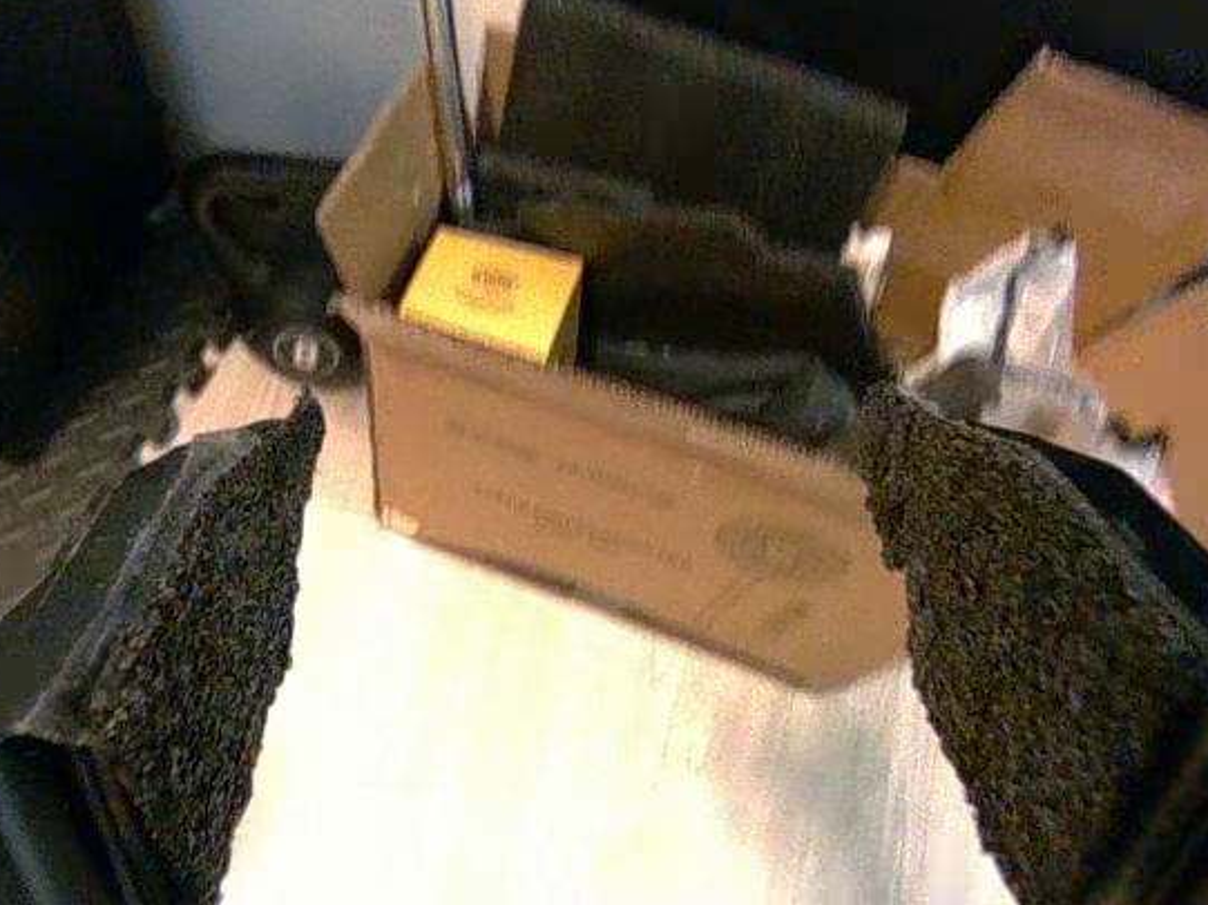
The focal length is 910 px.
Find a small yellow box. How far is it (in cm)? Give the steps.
Location: (490, 293)
Edge pixels: (414, 273), (577, 314)
Span in pixels = √((577 − 414)² + (314 − 273)²) = 168 px
Actual span ≈ 11.3 cm
Distance from the camera = focal length × actual span / span in pixels = 910 × 11.3 / 168 = 61.2 cm
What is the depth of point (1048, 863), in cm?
7.3
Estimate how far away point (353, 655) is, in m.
0.82
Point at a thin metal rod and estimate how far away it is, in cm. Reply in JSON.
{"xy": [436, 14], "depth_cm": 56.0}
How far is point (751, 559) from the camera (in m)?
0.62
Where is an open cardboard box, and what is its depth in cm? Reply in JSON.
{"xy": [615, 486], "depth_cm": 61.1}
